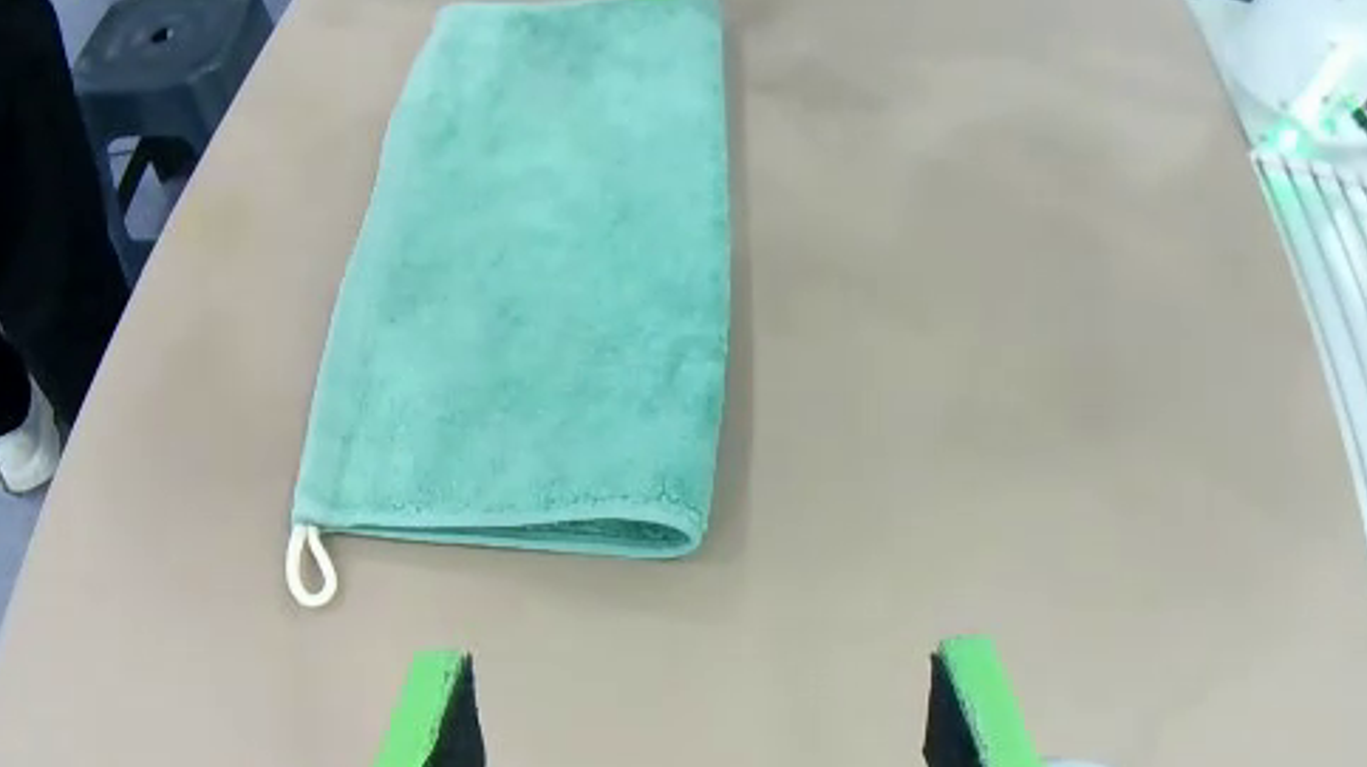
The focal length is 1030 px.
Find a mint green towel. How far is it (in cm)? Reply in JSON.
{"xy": [522, 377], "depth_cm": 42.9}
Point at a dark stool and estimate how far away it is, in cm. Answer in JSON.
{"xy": [162, 66], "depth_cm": 123.3}
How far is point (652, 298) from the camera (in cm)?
45.4
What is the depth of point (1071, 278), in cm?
48.7
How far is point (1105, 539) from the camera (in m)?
0.41
